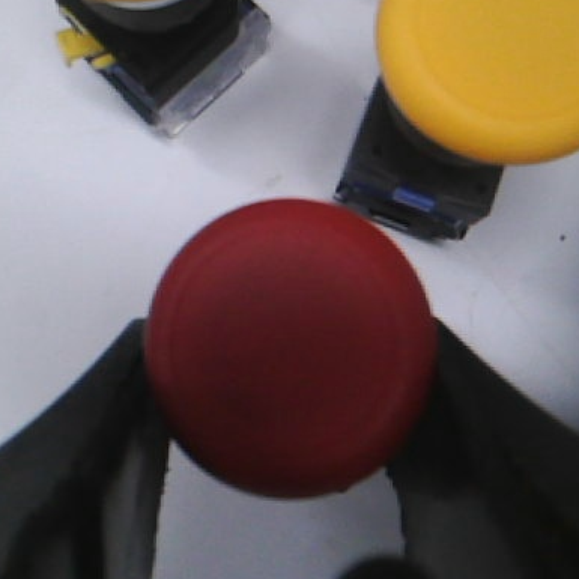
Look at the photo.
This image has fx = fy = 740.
> If you cut the photo vertically between the red button at (291, 331) and the yellow button at (510, 23), would the yellow button at (510, 23) be on the left-hand piece?
no
> If you spun the picture half a turn, which of the red button at (291, 331) or the yellow button at (510, 23) would sit lower in the frame?
the yellow button
> Pushing the yellow button at (510, 23) leftward: does that bring it nearer the image centre?
yes
